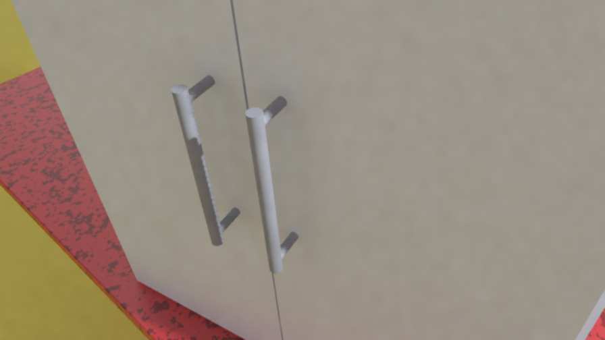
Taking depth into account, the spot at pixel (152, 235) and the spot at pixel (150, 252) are 5cm apart.
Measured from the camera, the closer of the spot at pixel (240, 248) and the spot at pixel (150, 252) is the spot at pixel (240, 248).
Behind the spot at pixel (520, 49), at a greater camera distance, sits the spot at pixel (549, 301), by 8cm.
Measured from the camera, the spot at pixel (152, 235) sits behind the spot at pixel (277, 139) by 21cm.
